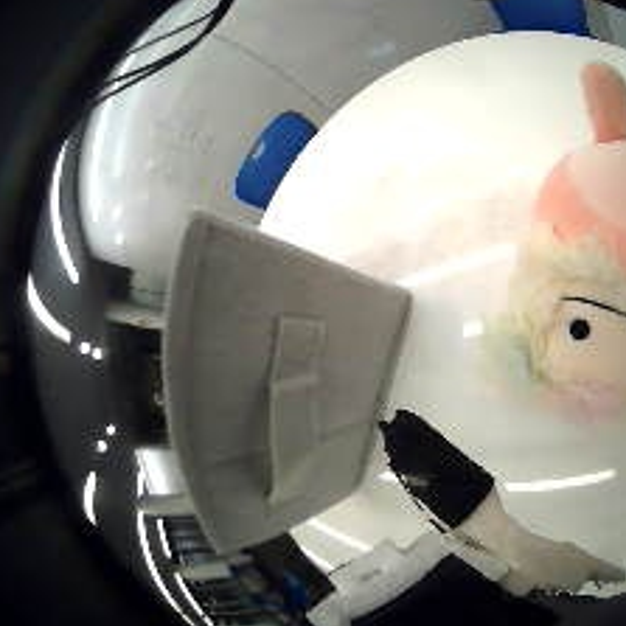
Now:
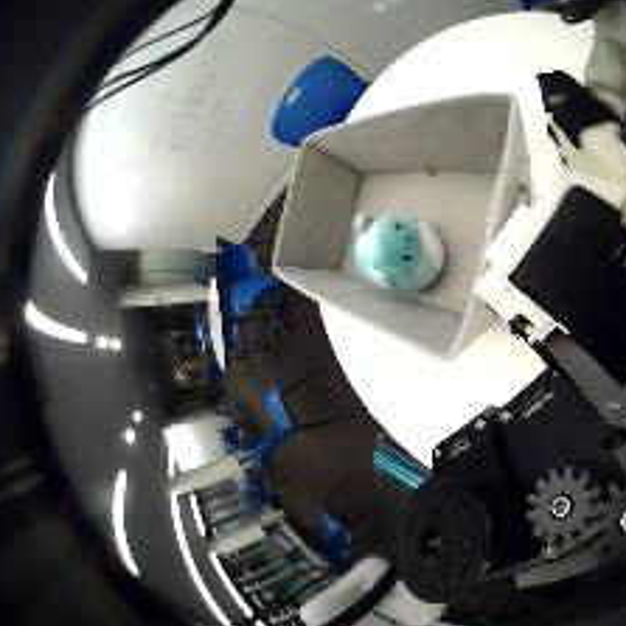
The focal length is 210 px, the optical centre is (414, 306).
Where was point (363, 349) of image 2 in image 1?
hidden
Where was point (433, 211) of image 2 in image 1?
hidden
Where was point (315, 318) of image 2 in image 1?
hidden
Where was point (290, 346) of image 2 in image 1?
hidden
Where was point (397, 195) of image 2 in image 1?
hidden
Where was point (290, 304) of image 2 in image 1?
hidden
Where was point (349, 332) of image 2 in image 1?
hidden
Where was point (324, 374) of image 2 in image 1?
hidden
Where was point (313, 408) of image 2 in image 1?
hidden
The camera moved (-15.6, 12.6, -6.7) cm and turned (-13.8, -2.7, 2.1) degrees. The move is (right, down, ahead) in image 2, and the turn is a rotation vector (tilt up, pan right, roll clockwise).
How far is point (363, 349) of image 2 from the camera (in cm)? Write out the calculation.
Same point in image 1: hidden, so can't triangulate
Estimated depth ≈ 42.5 cm
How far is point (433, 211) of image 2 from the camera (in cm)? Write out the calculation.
Same point in image 1: hidden, so can't triangulate
Estimated depth ≈ 31.2 cm
